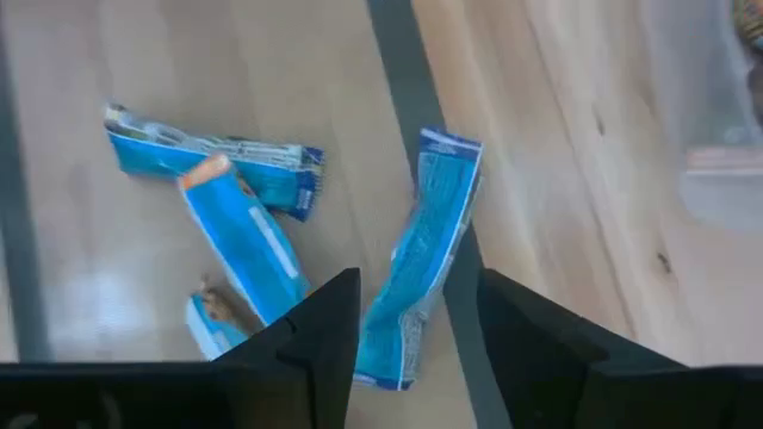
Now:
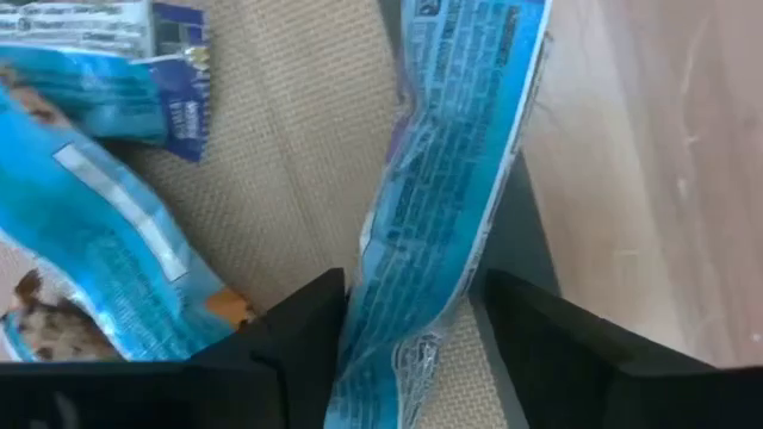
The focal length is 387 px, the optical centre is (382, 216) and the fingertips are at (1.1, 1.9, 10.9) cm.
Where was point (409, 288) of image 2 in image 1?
[412, 280]
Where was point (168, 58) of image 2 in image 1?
[306, 170]
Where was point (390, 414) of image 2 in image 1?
[398, 351]
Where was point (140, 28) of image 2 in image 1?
[296, 156]
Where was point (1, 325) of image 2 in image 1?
[191, 300]
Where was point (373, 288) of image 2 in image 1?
[395, 278]
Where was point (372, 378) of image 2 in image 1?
[391, 329]
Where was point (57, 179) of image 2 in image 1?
[245, 221]
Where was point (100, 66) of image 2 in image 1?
[273, 171]
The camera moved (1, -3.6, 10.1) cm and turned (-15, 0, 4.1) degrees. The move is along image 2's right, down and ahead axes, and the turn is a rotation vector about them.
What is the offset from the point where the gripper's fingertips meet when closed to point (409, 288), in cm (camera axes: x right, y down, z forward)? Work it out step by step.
In image 1: (412, 280)
Lens distortion: small
Corrected for the turn = (412, 280) rotated by (15, 0, -4.1) degrees = (413, 176)
Disparity in y = 176 - 288 = -112 px
Pixels from centre = 176 - 216 = -40 px
Depth = (focal length * move down - pixels from centre * move ahead) / disparity = (387 * (-3.6) - (-40) * 10.1) / (-112) = (-1393.2 - (-404)) / (-112) = -989.2 / (-112) = 8.8 cm
Right of the camera = (x - centre x) * depth / focal length = (409 - 382) * 8.8 / 387 = 0.6 cm
Down from the camera = (y - centre y) * depth / focal length = (288 - 216) * 8.8 / 387 = 1.6 cm
Offset = (right, down, depth) - fingertips = (0.6, 1.6, 8.8) - (1.1, 1.9, 10.9) = (-0.5, -0.3, -2.1) cm
Is that point where the fingertips would close? yes
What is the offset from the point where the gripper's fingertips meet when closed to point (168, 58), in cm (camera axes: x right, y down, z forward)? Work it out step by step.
In image 1: (306, 170)
Lens distortion: small
Corrected for the turn = (306, 170) rotated by (15, 0, -4.1) degrees = (294, 68)
Disparity in x = 294 - 168 = 126 px
Pixels from centre = 294 - 382 = -88 px
Depth = (focal length * move right - pixels from centre * move ahead) / disparity = (387 * 1 - (-88) * 10.1) / 126 = (387 - (-888.8)) / 126 = 1275.8 / 126 = 10.1 cm
Right of the camera = (x - centre x) * depth / focal length = (168 - 382) * 10.1 / 387 = -5.6 cm
Down from the camera = (y - centre y) * depth / focal length = (58 - 216) * 10.1 / 387 = -4.1 cm
Offset = (right, down, depth) - fingertips = (-5.6, -4.1, 10.1) - (1.1, 1.9, 10.9) = (-6.7, -6.0, -0.8) cm
Is that point where the fingertips would close? no
